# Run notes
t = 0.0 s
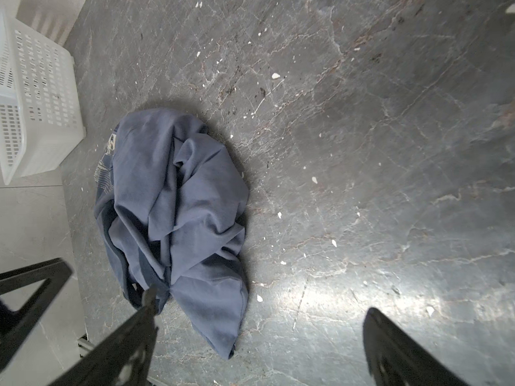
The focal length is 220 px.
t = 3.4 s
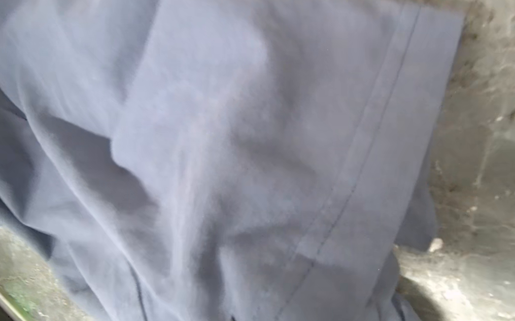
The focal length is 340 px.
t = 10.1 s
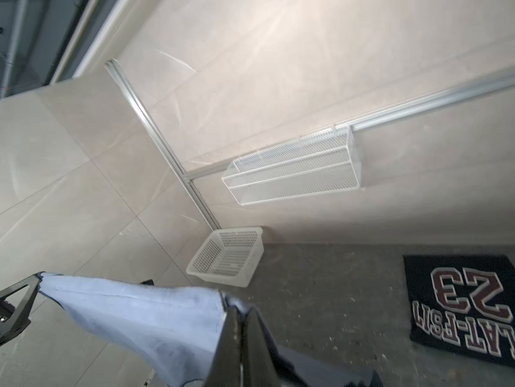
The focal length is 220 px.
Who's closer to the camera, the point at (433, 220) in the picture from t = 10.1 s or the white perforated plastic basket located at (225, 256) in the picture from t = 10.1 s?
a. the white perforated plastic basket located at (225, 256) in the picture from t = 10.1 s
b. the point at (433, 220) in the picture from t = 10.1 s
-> b. the point at (433, 220) in the picture from t = 10.1 s
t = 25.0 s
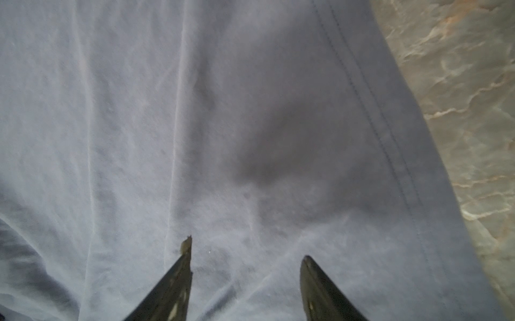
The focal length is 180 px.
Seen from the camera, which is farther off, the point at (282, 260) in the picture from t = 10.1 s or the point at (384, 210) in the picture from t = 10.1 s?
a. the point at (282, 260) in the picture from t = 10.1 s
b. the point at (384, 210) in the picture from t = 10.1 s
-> a. the point at (282, 260) in the picture from t = 10.1 s
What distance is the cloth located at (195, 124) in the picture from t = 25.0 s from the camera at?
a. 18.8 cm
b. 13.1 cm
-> b. 13.1 cm
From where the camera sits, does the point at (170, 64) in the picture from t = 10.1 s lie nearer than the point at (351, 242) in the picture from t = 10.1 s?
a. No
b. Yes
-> b. Yes
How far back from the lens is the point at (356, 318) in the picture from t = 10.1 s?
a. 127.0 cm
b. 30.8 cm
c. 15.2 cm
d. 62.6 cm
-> d. 62.6 cm
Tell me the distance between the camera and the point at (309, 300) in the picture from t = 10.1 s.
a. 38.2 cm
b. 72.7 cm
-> b. 72.7 cm
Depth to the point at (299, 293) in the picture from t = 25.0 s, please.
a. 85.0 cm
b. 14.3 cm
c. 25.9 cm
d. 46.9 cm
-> b. 14.3 cm
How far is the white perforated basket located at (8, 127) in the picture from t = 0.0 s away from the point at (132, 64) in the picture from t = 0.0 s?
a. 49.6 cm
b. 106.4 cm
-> a. 49.6 cm
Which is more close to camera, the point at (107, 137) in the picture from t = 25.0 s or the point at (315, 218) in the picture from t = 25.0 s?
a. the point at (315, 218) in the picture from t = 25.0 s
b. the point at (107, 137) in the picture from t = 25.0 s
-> a. the point at (315, 218) in the picture from t = 25.0 s
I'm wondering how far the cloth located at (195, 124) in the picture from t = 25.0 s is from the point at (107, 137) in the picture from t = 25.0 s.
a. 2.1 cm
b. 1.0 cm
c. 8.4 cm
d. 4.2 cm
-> c. 8.4 cm
